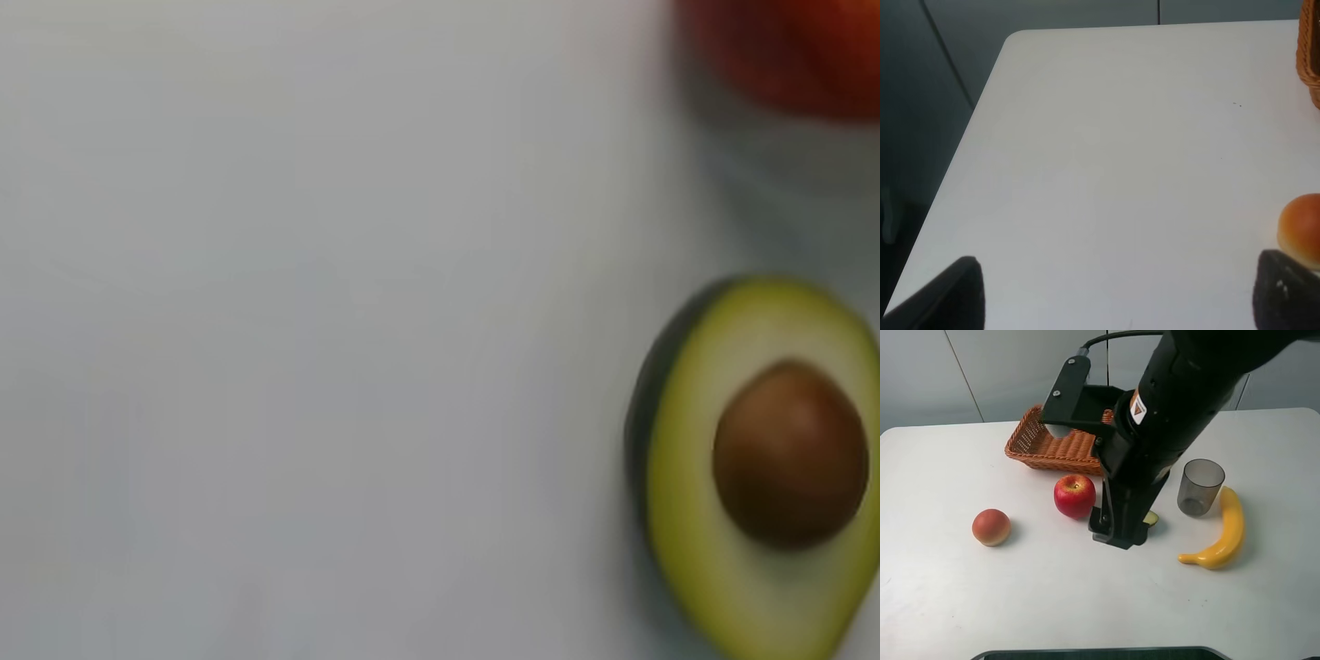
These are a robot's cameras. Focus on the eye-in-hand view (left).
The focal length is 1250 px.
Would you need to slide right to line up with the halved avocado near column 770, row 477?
yes
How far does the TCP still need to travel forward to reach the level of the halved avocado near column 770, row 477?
roughly 4.1 inches
